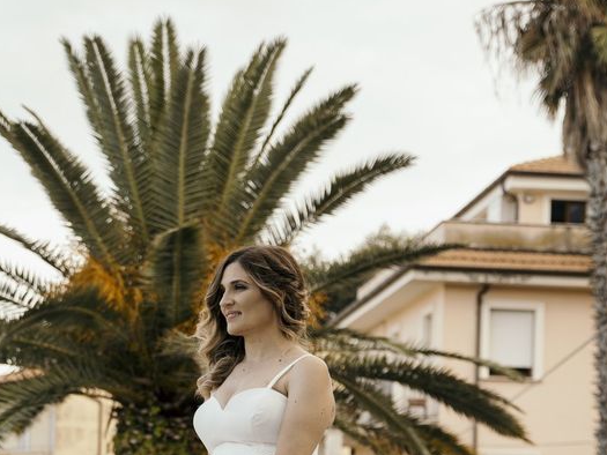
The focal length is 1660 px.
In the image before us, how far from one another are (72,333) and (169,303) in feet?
5.41

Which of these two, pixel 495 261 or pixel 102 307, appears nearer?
pixel 102 307

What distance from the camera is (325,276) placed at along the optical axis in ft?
58.3

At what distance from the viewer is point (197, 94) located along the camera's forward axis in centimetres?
1720

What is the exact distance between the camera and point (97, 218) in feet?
56.4

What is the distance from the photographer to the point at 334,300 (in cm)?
5506

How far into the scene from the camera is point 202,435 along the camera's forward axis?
486 centimetres

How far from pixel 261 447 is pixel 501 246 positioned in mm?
29088

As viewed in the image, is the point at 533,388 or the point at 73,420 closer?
the point at 533,388

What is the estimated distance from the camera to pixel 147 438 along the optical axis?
17.4 meters

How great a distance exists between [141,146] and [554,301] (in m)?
16.4

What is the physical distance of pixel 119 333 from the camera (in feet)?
55.2

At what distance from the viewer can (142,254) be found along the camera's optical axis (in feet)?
57.9

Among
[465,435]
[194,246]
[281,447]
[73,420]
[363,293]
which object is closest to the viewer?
[281,447]

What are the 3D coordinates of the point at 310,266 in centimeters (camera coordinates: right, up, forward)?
(8, -43, 1849)

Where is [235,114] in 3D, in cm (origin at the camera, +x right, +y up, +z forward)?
(-72, 119, 1761)

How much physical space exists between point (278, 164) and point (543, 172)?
20.3 m

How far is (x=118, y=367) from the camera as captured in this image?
17.5 meters

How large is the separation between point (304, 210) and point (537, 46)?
10597mm

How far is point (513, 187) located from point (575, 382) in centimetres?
587

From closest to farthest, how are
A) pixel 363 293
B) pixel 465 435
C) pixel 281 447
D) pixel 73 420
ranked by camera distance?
pixel 281 447, pixel 465 435, pixel 363 293, pixel 73 420

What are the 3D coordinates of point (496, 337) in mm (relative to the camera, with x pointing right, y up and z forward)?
(3792, -2169, 32731)

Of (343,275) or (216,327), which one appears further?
(343,275)
